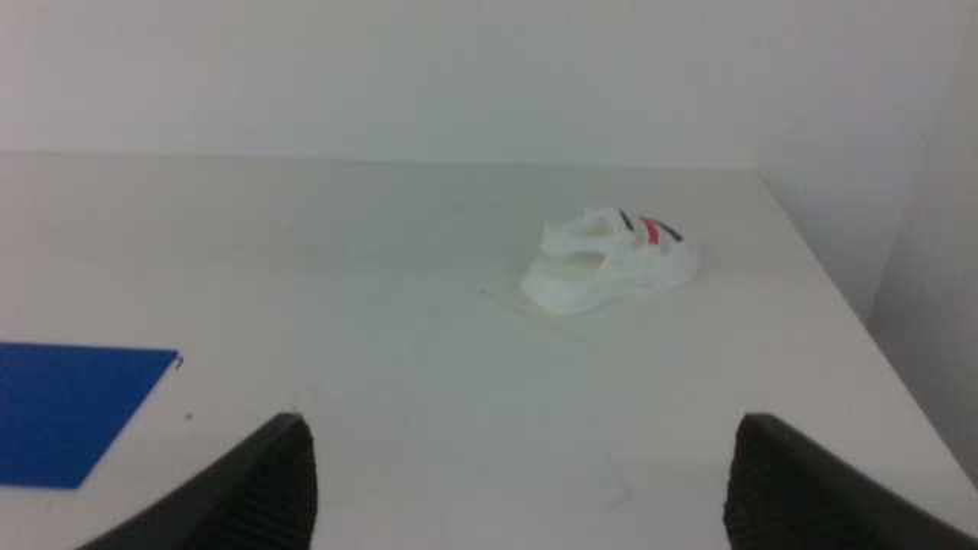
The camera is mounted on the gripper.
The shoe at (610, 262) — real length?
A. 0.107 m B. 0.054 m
A.
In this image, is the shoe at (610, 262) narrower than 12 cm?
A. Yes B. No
A.
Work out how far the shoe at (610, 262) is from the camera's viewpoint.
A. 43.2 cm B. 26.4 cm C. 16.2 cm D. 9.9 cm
A.
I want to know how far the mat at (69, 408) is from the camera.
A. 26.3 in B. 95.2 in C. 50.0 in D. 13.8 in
D.
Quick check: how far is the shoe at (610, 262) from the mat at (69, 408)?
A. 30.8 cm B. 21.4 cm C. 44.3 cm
A.
